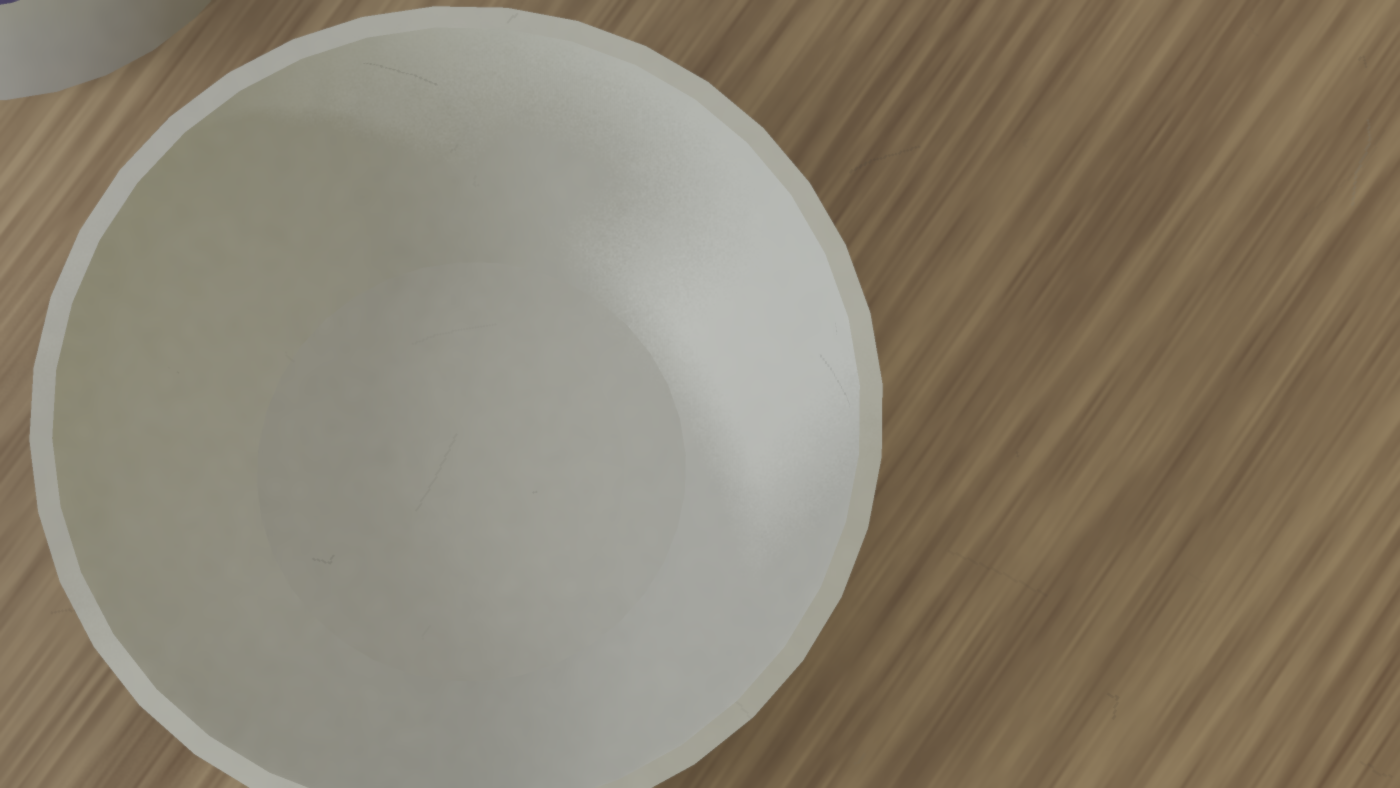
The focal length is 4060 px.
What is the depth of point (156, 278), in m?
0.56
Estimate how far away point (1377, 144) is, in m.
0.59
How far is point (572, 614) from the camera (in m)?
0.57
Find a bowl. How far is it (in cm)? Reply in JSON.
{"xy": [456, 412], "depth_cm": 57.4}
